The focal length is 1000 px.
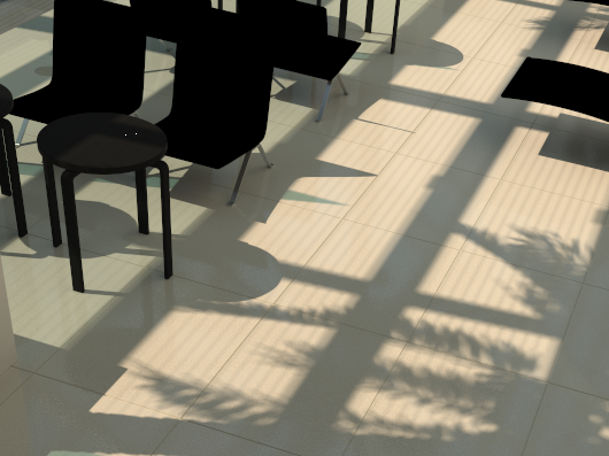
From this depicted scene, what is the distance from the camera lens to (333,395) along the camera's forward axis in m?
5.18

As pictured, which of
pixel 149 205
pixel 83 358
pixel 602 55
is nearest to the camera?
pixel 83 358

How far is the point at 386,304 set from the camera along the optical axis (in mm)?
5943

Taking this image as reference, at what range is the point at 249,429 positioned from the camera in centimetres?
491

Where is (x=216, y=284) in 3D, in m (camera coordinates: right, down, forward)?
(-0.52, 0.34, 6.02)

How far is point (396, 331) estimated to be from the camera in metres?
5.71

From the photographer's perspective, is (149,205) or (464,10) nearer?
(149,205)

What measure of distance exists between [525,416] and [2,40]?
15.2ft

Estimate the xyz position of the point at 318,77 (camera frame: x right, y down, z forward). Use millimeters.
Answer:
(124, -1129, 8077)

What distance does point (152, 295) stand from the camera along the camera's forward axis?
588cm

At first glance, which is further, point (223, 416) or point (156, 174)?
point (156, 174)

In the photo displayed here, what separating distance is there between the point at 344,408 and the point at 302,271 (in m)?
1.30

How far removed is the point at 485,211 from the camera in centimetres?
702

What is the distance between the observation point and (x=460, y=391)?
5.26 meters

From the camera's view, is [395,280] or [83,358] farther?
[395,280]

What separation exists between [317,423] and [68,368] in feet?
4.35

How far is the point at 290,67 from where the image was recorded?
811cm

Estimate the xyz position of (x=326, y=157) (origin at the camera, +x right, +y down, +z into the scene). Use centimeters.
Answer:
(17, -50, 756)

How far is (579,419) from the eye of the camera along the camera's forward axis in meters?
5.10

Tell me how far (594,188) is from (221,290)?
122 inches

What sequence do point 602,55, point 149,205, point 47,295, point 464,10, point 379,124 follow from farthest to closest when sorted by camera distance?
point 464,10 → point 602,55 → point 379,124 → point 149,205 → point 47,295

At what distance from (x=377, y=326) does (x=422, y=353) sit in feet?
1.10

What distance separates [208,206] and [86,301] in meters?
1.31
